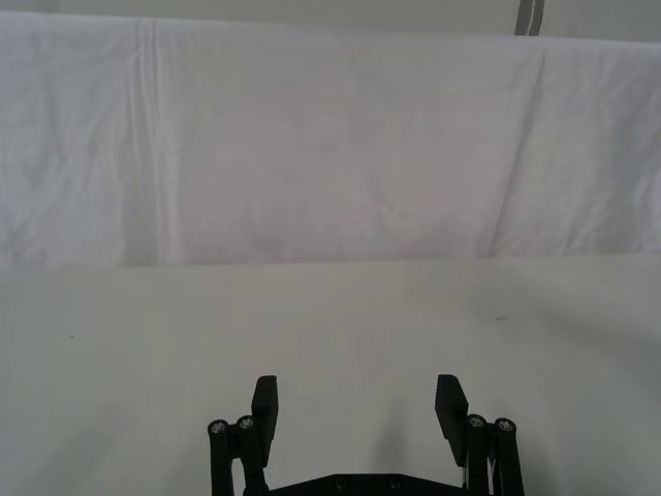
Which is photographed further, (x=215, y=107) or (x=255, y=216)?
(x=255, y=216)

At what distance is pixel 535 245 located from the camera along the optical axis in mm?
668

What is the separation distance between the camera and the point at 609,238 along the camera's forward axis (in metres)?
0.677

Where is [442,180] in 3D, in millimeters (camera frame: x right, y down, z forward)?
(157, -98, 594)

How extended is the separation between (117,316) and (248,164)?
0.247 meters

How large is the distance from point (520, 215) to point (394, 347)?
0.356 meters

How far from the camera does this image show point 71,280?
516mm

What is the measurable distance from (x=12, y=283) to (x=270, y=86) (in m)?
0.403

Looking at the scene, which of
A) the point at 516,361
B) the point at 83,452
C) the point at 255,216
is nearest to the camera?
the point at 83,452

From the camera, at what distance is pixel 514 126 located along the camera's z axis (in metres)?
0.569

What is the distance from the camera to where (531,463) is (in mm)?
296

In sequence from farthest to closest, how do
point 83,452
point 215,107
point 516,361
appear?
1. point 215,107
2. point 516,361
3. point 83,452

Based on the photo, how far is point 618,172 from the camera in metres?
0.624

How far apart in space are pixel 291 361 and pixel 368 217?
28.1cm

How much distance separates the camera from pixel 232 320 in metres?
0.447

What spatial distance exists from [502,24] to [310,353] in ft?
1.776

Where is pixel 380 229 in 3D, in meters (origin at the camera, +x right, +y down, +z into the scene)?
(0.070, -0.028, 0.620)

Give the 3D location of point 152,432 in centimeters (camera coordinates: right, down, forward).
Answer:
(-14.0, 14.2, 31.4)

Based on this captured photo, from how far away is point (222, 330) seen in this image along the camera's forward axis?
1.416 ft

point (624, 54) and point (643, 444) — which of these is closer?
point (643, 444)

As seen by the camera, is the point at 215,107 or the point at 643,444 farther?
the point at 215,107

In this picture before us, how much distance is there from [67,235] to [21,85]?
0.643 ft

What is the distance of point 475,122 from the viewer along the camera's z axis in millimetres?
559
